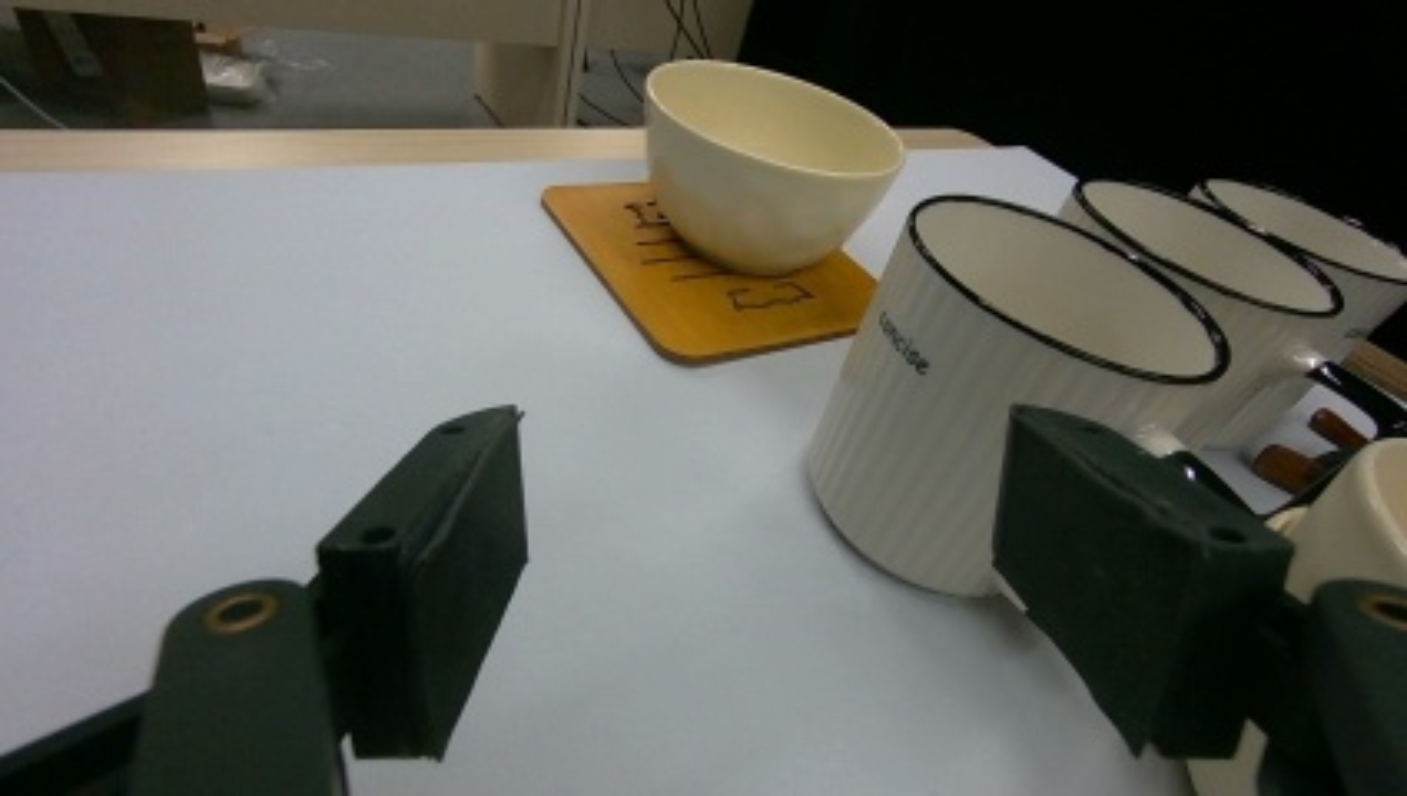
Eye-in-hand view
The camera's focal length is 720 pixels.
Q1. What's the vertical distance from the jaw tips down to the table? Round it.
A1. ~10 centimeters.

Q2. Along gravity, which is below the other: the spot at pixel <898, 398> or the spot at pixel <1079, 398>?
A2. The spot at pixel <898, 398>.

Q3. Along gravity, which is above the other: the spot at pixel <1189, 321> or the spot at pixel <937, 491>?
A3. The spot at pixel <1189, 321>.

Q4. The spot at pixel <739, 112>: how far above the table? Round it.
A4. ~5 centimeters.

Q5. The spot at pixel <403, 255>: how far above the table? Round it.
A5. ~0 centimeters.

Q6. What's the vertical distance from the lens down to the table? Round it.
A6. ~17 centimeters.

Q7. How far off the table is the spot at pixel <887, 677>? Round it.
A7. ~0 centimeters.

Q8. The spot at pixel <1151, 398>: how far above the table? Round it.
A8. ~9 centimeters.

